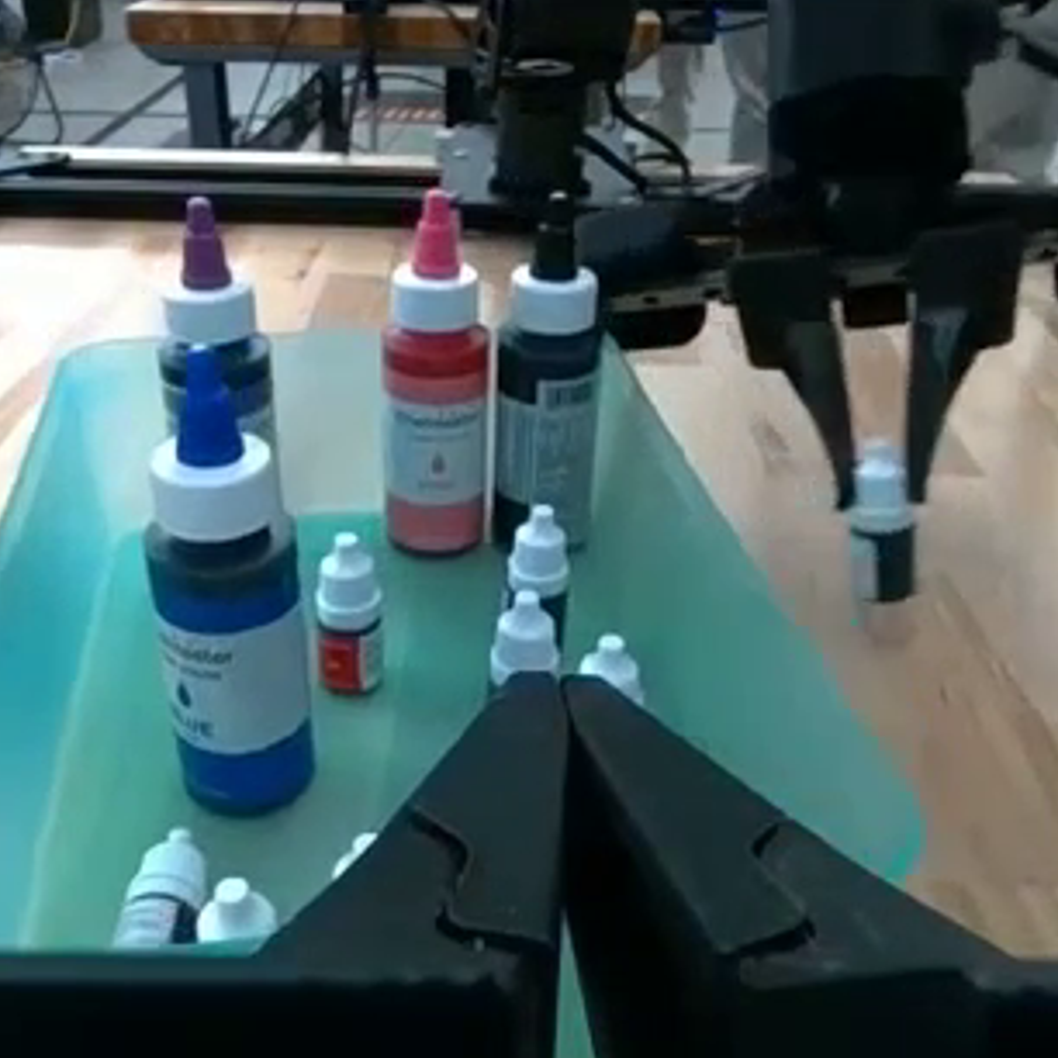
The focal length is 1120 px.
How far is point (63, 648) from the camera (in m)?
0.327
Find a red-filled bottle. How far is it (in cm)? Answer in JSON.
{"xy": [437, 337], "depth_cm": 35.5}
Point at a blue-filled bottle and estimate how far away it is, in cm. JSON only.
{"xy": [223, 530], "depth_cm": 24.7}
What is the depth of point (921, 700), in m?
0.328
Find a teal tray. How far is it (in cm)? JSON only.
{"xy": [29, 803], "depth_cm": 27.8}
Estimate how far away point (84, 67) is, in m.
4.166
